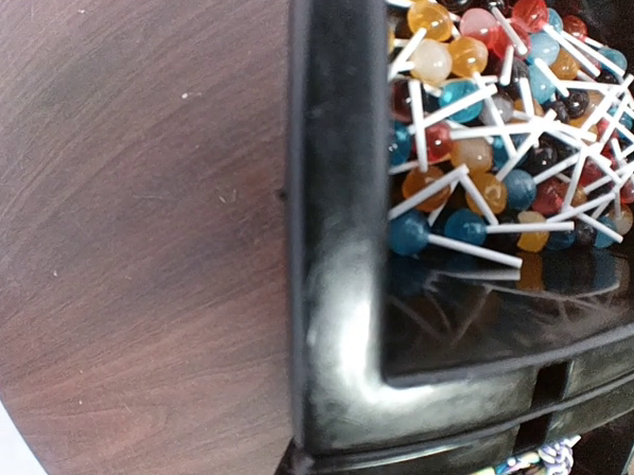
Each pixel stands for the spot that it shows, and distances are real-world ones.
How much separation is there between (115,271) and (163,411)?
84 millimetres

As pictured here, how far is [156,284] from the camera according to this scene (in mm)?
169

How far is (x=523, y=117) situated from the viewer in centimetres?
10.3

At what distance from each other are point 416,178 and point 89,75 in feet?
0.61

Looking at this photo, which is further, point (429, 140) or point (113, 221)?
point (113, 221)

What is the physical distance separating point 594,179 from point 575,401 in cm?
10.1

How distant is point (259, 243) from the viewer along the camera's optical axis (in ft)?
0.53

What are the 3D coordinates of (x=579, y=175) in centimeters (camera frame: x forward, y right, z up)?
(10.5, 9.5, 2.4)

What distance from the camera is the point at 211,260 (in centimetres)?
16.4

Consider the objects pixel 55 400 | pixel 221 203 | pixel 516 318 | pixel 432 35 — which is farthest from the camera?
pixel 55 400

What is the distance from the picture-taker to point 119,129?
6.45 inches

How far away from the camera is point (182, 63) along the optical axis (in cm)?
15.7

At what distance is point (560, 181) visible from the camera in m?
0.11

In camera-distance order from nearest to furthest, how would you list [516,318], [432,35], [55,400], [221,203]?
[516,318] → [432,35] → [221,203] → [55,400]

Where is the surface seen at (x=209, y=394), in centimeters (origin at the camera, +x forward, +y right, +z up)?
(17.1, -5.8, -8.3)

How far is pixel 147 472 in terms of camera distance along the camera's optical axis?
18.3 cm

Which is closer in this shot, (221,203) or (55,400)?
(221,203)

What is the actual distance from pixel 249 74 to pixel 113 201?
9.5 cm

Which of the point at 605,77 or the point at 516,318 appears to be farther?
the point at 605,77

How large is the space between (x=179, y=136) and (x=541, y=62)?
15.9cm

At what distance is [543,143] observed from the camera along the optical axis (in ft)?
0.35

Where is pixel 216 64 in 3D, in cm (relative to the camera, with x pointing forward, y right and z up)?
(15.5, -4.9, 8.4)

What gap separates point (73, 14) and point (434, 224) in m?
0.24
